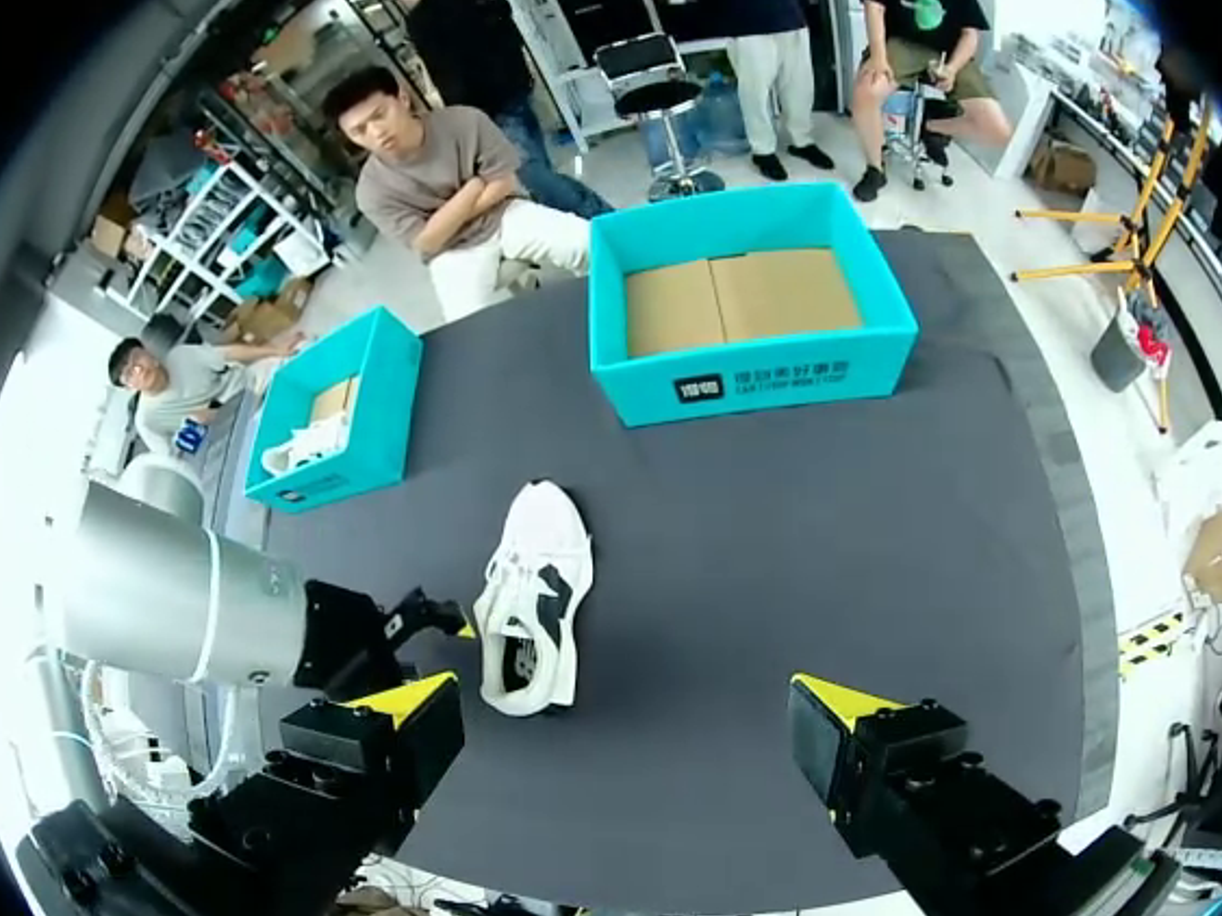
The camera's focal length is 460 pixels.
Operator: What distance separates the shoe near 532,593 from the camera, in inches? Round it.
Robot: 20 in
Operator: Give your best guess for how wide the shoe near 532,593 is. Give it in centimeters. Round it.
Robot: 12 cm
